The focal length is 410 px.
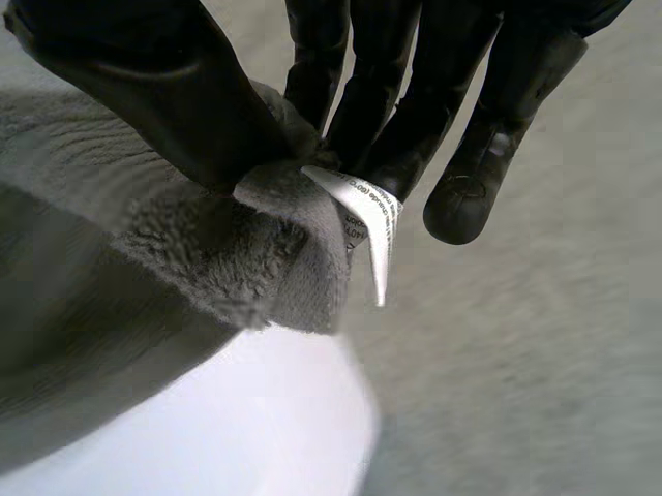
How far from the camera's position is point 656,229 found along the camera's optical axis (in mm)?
480

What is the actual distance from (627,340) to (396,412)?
33.8 centimetres

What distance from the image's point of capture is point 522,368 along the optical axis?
56.8 cm

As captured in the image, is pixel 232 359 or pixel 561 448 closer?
pixel 232 359

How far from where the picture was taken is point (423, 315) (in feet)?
1.975

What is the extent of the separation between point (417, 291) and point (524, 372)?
0.185m

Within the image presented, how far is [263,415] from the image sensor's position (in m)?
0.414

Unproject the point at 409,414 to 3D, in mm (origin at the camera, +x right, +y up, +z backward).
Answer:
(130, -271, -645)

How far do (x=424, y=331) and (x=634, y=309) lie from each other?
26.5 centimetres

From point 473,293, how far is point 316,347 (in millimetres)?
232

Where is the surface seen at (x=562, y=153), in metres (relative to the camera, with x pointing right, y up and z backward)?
(0.288, 0.112, -0.497)

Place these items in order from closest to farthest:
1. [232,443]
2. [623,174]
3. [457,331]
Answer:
[232,443] < [623,174] < [457,331]

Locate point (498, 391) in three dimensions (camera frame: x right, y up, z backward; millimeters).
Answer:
(247, -213, -587)

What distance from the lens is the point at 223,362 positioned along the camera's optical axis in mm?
398

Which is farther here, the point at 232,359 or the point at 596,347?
the point at 596,347

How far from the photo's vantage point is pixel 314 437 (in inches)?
18.81

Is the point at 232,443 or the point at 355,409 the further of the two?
the point at 355,409

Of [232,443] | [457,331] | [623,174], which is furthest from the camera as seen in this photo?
[457,331]

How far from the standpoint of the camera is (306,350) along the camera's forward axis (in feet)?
1.756

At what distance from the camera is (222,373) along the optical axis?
39.0 centimetres

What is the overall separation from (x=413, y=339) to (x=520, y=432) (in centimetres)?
20.3

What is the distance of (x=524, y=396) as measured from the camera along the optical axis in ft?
1.887

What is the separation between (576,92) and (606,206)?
0.142 meters
